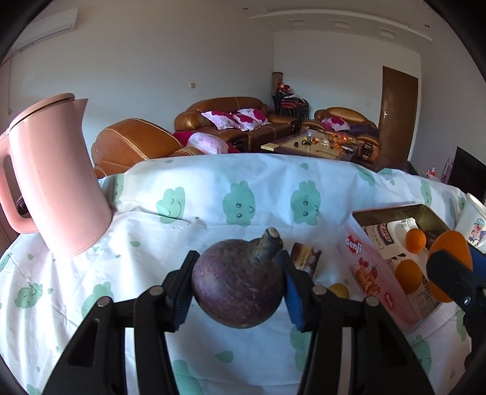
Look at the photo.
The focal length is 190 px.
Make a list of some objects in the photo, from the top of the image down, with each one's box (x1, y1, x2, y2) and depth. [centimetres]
1. brown leather sofa: [174, 97, 297, 152], 285.1 cm
2. brown leather sofa: [300, 107, 382, 166], 247.7 cm
3. pink floral pillow: [237, 108, 270, 126], 276.8 cm
4. pink floral pillow: [201, 111, 241, 130], 215.9 cm
5. pink floral pillow: [232, 112, 261, 131], 243.9 cm
6. pink floral pillow: [322, 117, 350, 131], 284.6 cm
7. brown leather sofa: [91, 118, 204, 178], 94.3 cm
8. coffee table: [261, 131, 358, 161], 165.8 cm
9. pink floral pillow: [187, 132, 228, 155], 121.1 cm
10. brown snack packet: [290, 242, 322, 278], 15.9 cm

